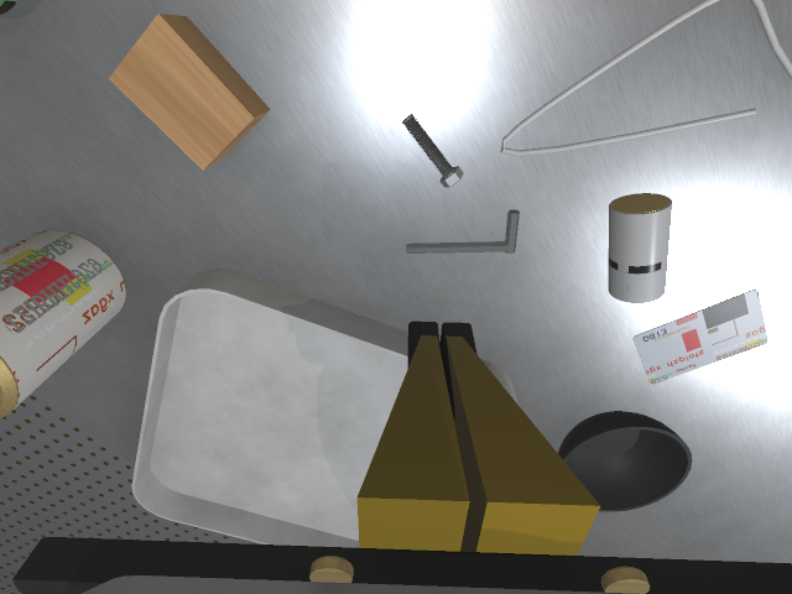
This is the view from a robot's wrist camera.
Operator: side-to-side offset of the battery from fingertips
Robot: 5.1 inches to the right
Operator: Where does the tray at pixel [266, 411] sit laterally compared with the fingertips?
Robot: 5.0 inches to the left
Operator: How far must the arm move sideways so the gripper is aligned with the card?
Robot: 8.5 inches to the right
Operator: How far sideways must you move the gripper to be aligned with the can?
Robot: 8.4 inches to the left
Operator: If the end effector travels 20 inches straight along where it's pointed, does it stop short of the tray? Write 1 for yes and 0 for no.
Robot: 0
